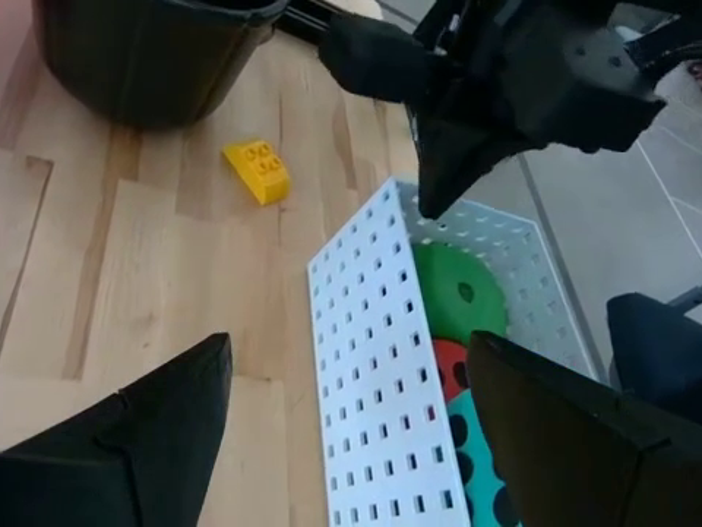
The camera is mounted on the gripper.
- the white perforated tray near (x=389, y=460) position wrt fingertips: right: 3.2 cm, then down: 13.1 cm, then forward: 11.0 cm
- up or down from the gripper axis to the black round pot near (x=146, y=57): up
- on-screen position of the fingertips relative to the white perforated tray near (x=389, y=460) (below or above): above
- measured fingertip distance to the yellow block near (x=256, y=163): 31.7 cm
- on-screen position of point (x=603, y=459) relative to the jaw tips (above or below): below
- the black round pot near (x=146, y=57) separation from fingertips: 28.1 cm
